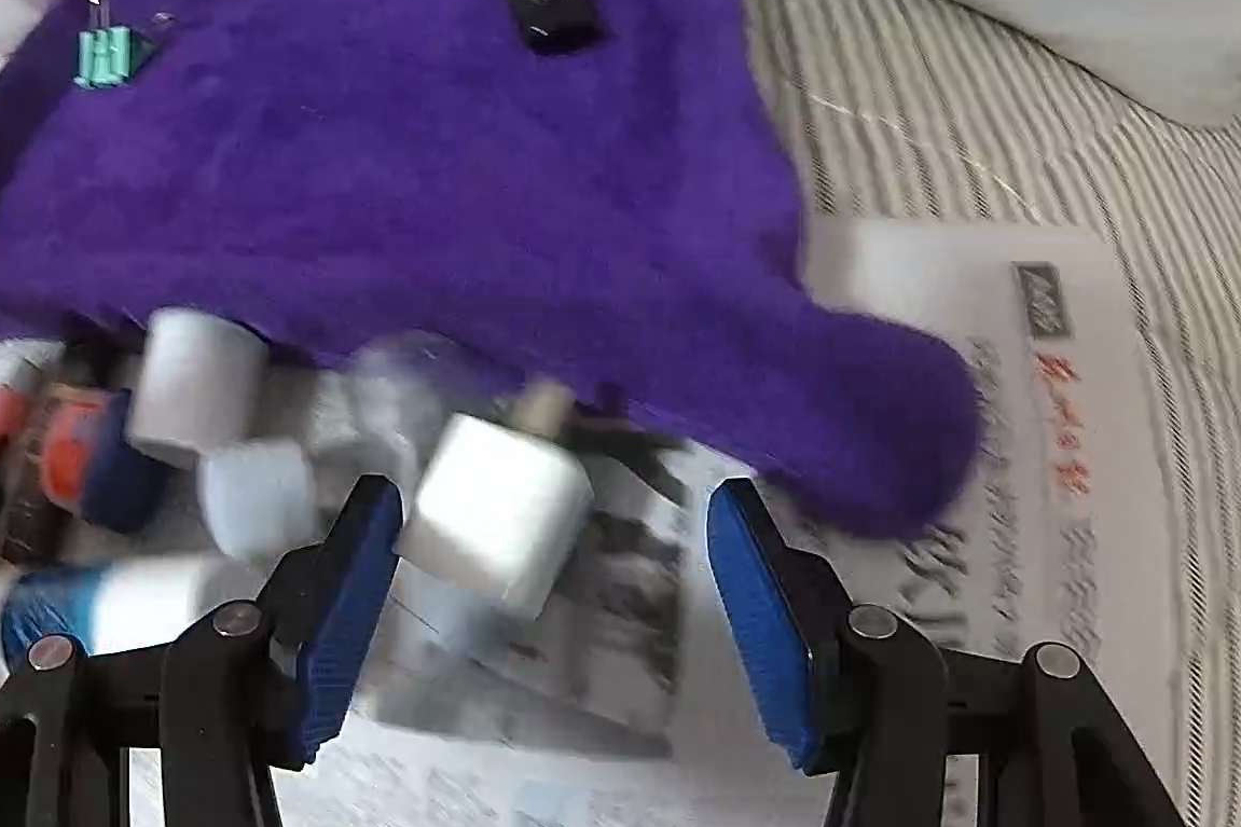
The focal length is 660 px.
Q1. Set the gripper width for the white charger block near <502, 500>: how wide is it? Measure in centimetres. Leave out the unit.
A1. 3.0

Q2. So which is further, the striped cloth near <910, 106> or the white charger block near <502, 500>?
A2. striped cloth

